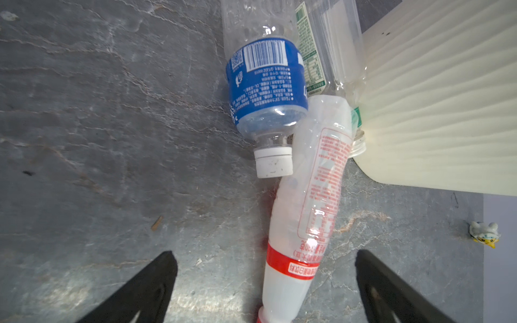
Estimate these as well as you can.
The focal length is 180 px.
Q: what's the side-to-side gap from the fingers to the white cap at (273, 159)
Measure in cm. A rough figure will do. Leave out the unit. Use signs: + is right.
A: 1
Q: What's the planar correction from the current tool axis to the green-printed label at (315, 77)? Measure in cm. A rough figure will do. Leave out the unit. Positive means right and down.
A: 6, -7
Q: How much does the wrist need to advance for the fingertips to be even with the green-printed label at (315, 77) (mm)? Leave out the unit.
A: 136
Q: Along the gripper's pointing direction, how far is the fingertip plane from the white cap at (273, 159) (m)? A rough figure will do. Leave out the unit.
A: 0.06
